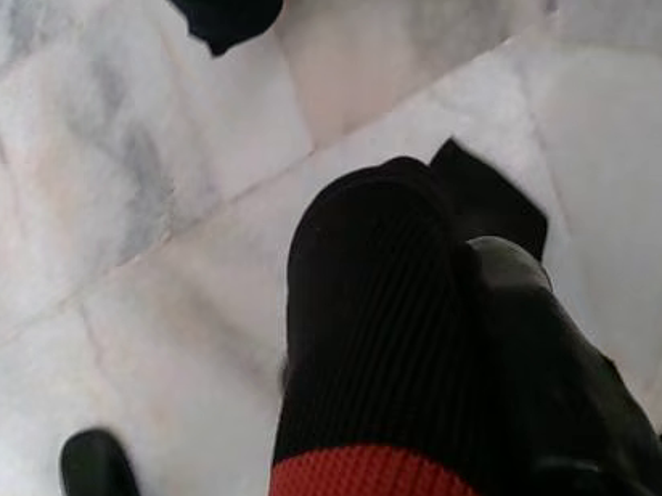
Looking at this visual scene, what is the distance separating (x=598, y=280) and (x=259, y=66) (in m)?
0.421

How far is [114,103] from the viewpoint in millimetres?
725

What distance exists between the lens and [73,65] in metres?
0.739

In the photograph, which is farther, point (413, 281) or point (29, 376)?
point (29, 376)

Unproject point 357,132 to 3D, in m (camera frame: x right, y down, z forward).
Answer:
(0.028, -0.122, 0.687)

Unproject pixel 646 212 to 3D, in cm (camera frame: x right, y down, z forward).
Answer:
(32.0, -3.6, 65.0)

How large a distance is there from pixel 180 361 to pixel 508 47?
1.570 feet

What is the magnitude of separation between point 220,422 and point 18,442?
0.220 m

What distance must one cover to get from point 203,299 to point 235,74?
9.75 inches

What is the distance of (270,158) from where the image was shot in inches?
27.27

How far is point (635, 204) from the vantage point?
652 millimetres

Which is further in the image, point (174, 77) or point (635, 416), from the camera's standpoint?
point (174, 77)

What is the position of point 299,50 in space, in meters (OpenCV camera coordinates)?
(-0.034, -0.216, 0.707)

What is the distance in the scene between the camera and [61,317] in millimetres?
700

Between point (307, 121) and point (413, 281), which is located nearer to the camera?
point (413, 281)

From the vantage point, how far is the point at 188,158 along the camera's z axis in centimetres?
70.5

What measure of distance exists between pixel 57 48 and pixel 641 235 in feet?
2.206

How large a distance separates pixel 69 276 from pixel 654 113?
2.108 ft

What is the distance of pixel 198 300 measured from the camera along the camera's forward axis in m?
0.682

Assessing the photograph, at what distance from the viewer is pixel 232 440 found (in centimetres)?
65.7

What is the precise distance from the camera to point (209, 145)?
704mm
